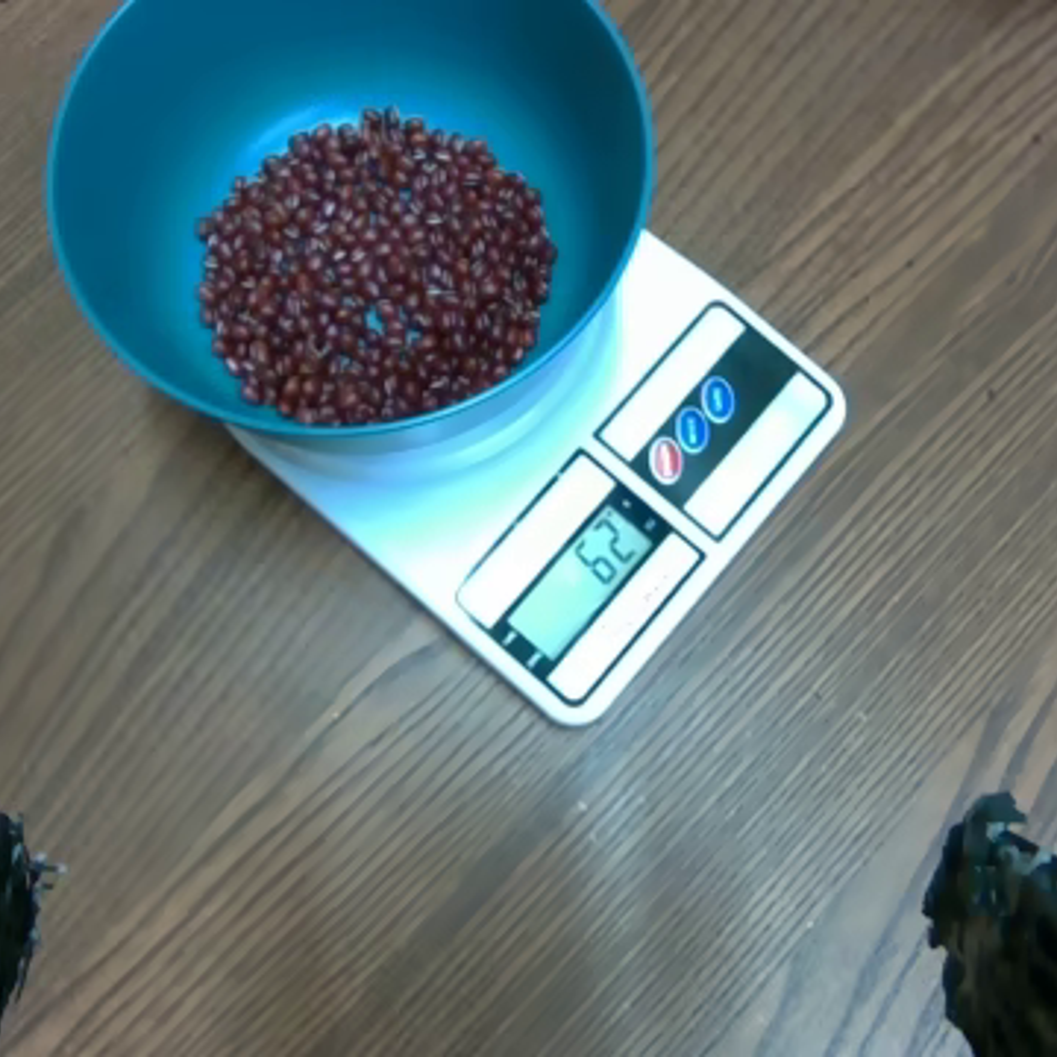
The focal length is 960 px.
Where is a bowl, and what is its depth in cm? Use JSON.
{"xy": [209, 77], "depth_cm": 30.2}
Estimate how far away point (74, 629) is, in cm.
33.3
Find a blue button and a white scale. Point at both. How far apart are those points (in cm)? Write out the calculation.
Blue button: pixel (717, 394), depth ~ 32.7 cm
White scale: pixel (562, 524), depth ~ 31.6 cm
Offset in the image plane ~ 7.0 cm
Depth offset = 32.7 - 31.6 = 1.1 cm
Distance = sqrt(offset in the image plane**2 + depth offset**2) = sqrt(7.0**2 + 1.1**2) = 7.1 cm
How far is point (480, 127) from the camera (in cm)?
32.8
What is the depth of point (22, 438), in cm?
35.2
